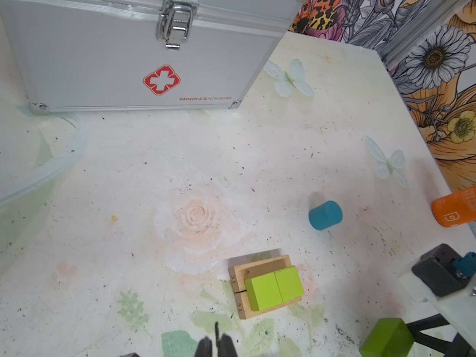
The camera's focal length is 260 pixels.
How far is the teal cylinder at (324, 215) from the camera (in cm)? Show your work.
Physical size ≈ 4.2 cm
Edges: (310, 223), (340, 208)
Size in pixels = √((340 - 310)² + (223 - 208)²) = 34 px
Distance from the camera = focal length × physical size / size in pixels = 260 × 4.2 / 34 = 32.1 cm
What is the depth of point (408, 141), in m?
0.54
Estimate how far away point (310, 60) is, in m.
0.50
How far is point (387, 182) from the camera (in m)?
0.46
